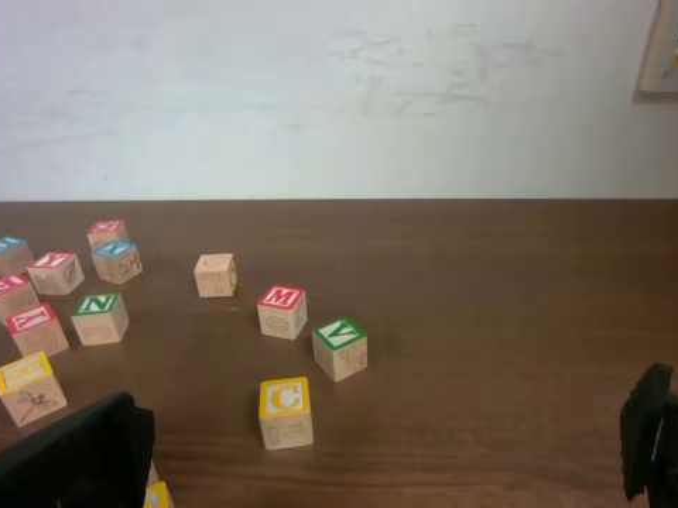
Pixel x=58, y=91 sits 0.578 metres from the camera.
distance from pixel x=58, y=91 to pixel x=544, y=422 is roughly 0.639 metres
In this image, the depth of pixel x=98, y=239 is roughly 0.493 metres.
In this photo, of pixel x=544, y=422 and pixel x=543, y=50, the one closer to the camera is pixel x=544, y=422.
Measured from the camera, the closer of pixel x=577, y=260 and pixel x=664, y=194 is pixel x=577, y=260.
